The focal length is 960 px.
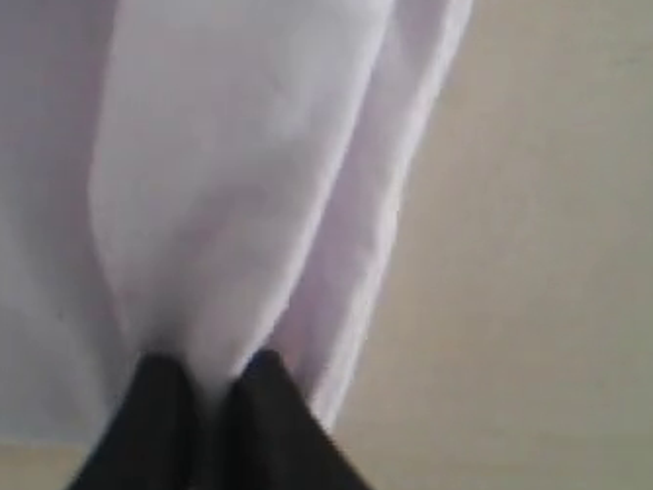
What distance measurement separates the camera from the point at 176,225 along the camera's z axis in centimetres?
12.5

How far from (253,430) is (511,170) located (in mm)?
56

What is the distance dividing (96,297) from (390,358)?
42 mm

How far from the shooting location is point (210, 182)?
0.12 metres

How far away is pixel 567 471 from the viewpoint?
0.485 ft

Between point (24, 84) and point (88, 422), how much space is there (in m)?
0.05

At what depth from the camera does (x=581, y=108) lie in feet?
0.43

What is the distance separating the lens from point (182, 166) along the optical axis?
0.407 ft

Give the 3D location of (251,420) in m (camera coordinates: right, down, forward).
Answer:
(-0.008, 0.018, 0.100)

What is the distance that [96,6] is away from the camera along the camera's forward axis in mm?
122

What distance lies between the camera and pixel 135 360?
0.422ft

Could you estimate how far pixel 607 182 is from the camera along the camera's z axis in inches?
5.32

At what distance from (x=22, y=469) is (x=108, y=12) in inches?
2.65

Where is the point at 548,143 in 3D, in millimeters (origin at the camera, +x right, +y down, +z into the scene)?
(29, -14, 133)

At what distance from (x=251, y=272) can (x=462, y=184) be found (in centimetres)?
3.2

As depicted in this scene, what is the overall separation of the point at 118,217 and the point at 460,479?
2.48 inches

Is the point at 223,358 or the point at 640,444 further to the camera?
the point at 640,444

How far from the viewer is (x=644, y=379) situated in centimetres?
14.4

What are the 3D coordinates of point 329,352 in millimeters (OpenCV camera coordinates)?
(0, 15, 136)
